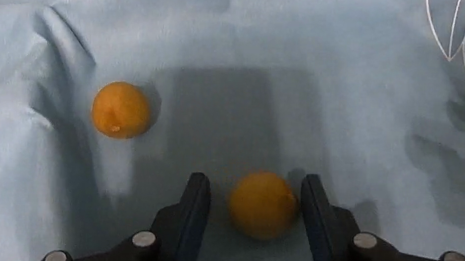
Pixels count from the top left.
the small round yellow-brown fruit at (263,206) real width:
2.4 cm
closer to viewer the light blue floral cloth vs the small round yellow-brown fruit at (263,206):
The small round yellow-brown fruit
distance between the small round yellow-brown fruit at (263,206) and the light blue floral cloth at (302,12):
12.5 cm
